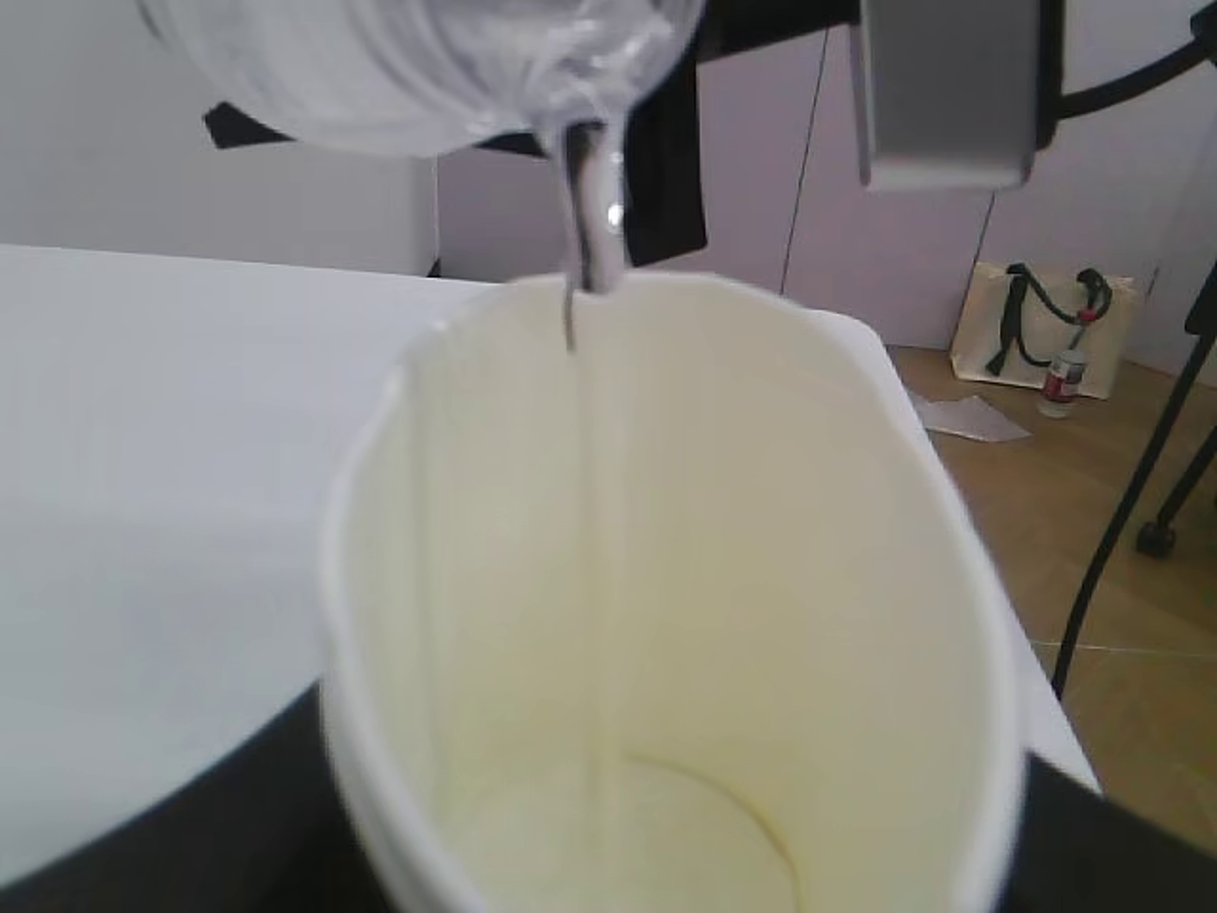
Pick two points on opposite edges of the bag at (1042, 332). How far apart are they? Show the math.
Real size ≈ 24.0 cm
Endpoints: (1035, 387), (1051, 276)
Size in pixels = √((1051 − 1035)² + (387 − 276)²) = 112 px
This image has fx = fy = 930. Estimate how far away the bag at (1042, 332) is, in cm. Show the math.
Distance from the camera = focal length × real size ÷ size in pixels = 930 × 24.0 ÷ 112 = 199.3 cm
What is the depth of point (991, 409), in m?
1.91
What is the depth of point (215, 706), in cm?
24.2
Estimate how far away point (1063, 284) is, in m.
2.02
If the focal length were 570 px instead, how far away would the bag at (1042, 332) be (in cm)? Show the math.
Distance from the camera = focal length × real size ÷ size in pixels = 570 × 24.0 ÷ 112 = 122.1 cm
